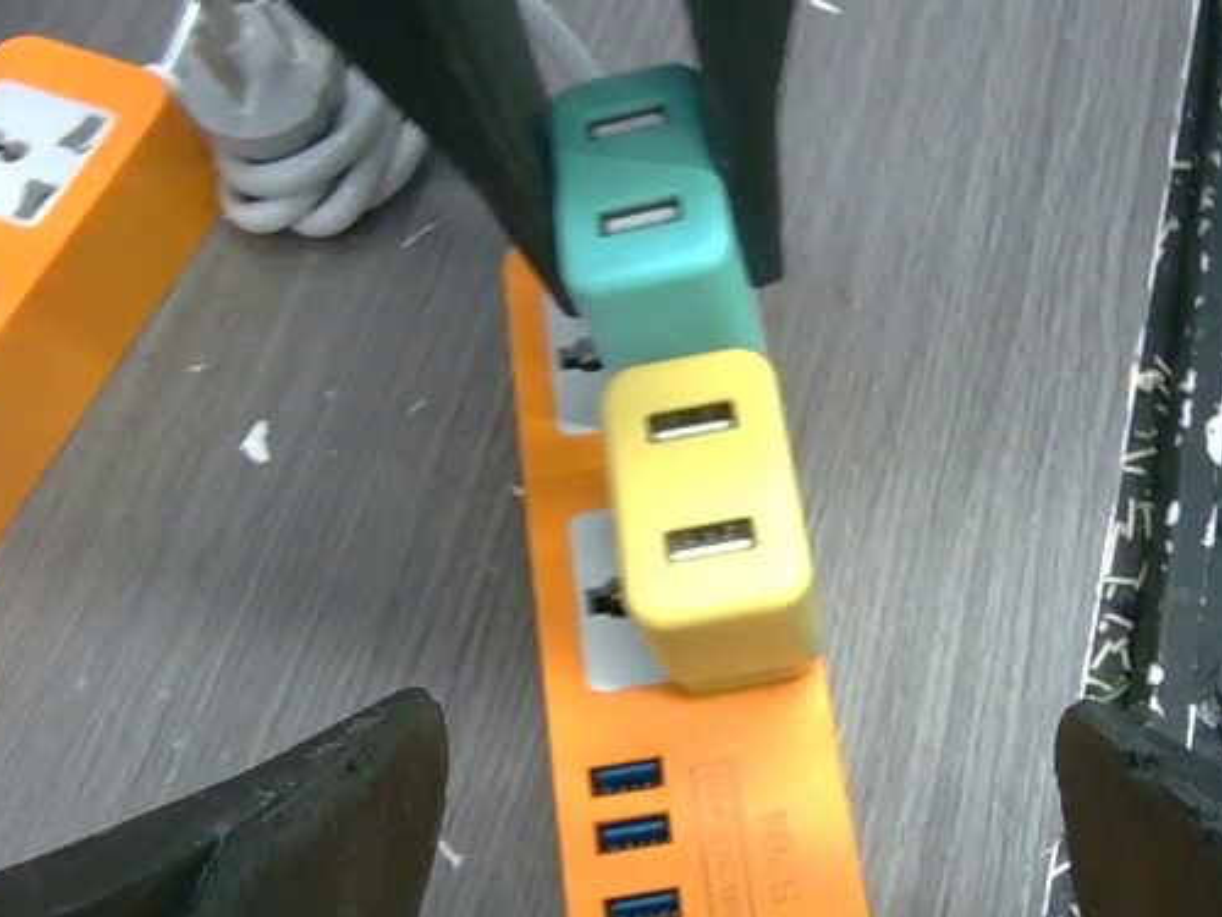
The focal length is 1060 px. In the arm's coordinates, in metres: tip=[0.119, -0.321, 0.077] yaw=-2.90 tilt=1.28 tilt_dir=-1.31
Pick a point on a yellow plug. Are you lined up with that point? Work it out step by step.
Yellow plug: at (705, 500)
Going straight down, the gripper lands at: (760, 767)
Error right in the picture: about -0.006 m
Error up in the picture: about 0.026 m
Picture right, in the arm's axes = (cos(yaw), sin(yaw)) = (cos(-2.90), sin(-2.90)) = (-0.971, -0.239)
Picture up, in the arm's axes = (-sin(yaw), cos(yaw)) = (0.239, -0.971)
Move = error right * picture right + error up * picture up = -0.006 * (-0.971, -0.239) + 0.026 * (0.239, -0.971) = (0.012, -0.024) m
Target = tip + move = (0.119, -0.321) + (0.012, -0.024) = (0.131, -0.345) m
Distance to move = sqrt(0.012^2 + (-0.024)^2) = 0.027 m
Lined up (within 0.02 m)? 0.027 >= 0.02, so no
